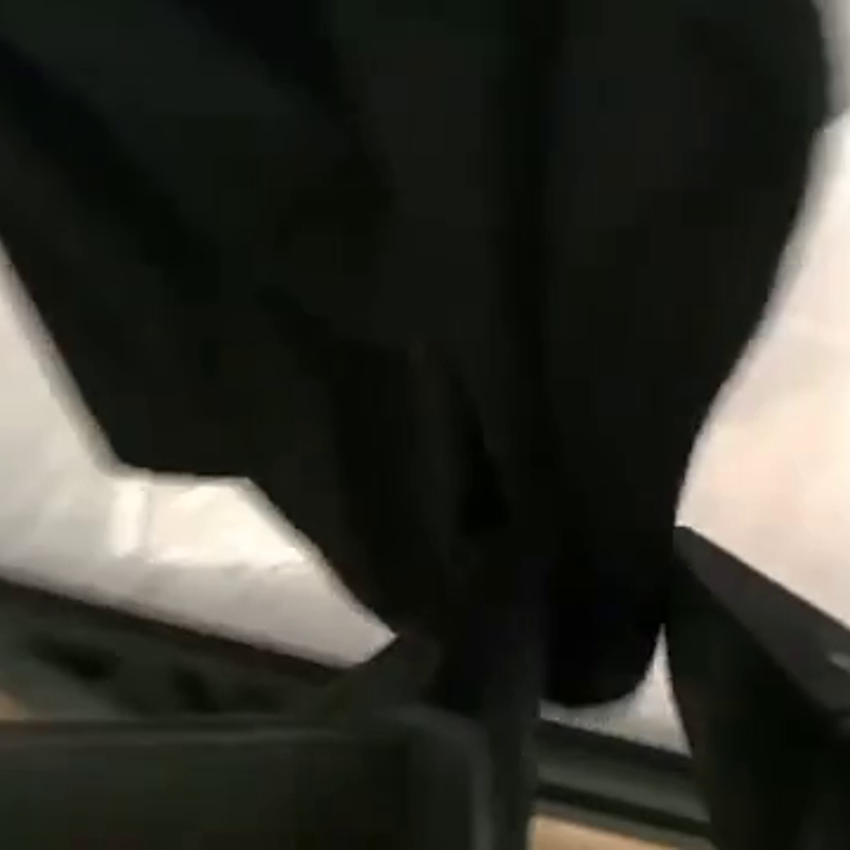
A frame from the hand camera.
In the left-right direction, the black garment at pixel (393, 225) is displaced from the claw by 1.5 inches left.
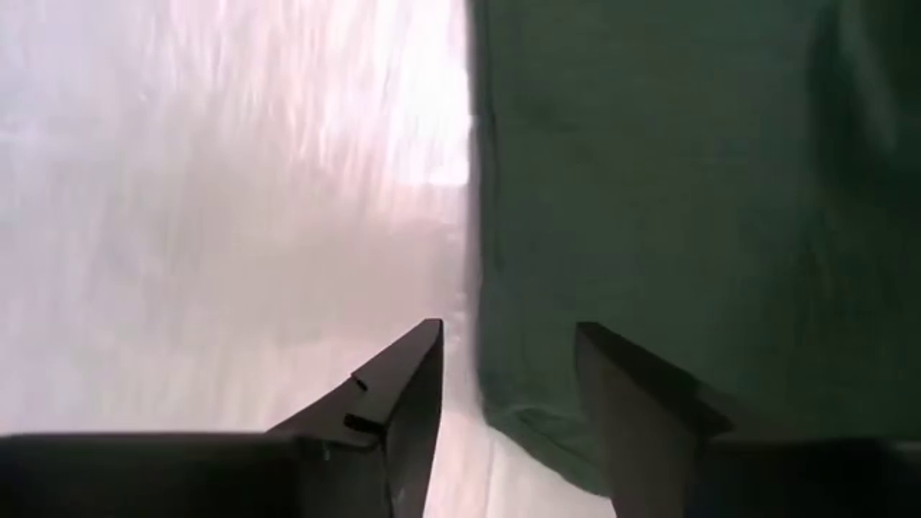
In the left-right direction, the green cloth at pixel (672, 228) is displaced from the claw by 2.8 inches right.
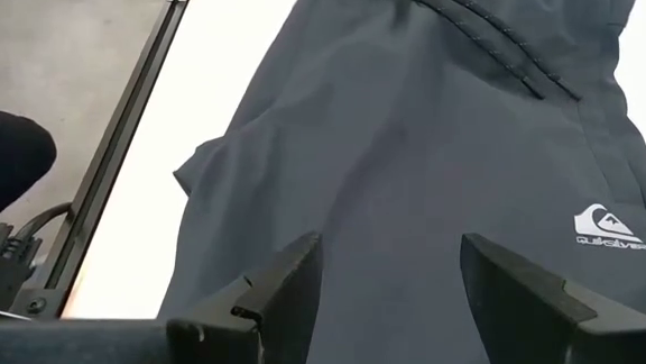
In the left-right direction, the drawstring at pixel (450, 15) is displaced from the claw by 2.6 inches right.
